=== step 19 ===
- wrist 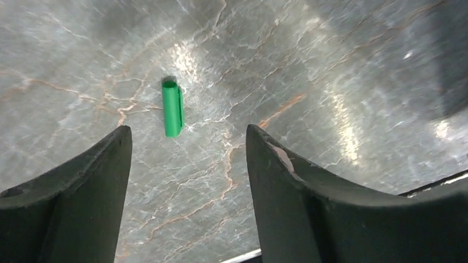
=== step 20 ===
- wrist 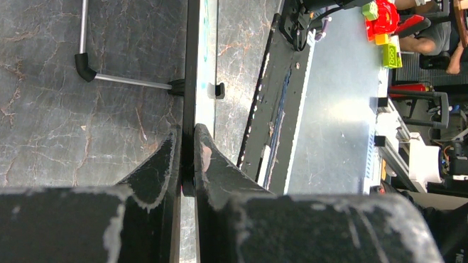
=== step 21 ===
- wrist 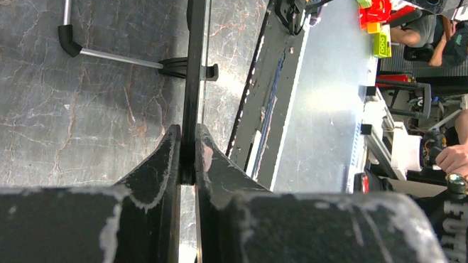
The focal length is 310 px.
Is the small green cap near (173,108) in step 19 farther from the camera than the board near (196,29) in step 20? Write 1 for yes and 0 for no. 1
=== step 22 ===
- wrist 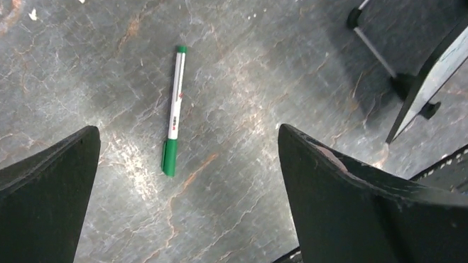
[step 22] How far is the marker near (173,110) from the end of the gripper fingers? 18.0 centimeters
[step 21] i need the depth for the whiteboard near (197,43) 11.9 centimeters
